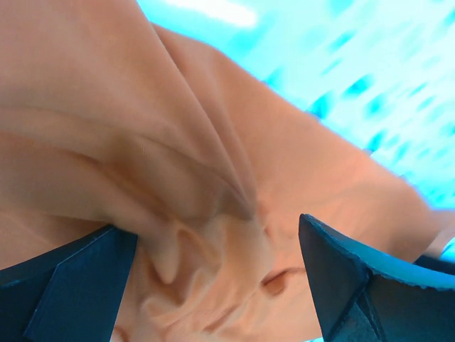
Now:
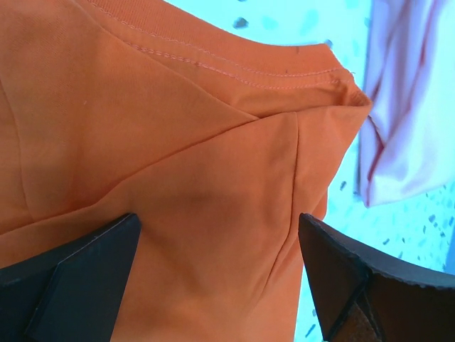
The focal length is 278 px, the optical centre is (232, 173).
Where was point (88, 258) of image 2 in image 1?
on the gripper
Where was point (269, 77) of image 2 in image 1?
out of view
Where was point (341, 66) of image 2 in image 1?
out of view
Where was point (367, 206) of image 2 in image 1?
out of view
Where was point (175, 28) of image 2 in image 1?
out of view
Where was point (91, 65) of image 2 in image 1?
out of view
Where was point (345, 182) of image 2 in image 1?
out of view
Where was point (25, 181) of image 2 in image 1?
out of view
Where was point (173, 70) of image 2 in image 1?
out of view
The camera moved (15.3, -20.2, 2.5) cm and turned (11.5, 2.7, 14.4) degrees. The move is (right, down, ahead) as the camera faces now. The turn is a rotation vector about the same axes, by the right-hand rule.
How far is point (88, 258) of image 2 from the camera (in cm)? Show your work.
In image 1: it moves with the camera, so can't triangulate
Estimated depth ≈ 9.6 cm
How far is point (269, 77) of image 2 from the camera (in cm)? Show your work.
In image 1: out of view, so can't triangulate
Estimated depth ≈ 17.0 cm
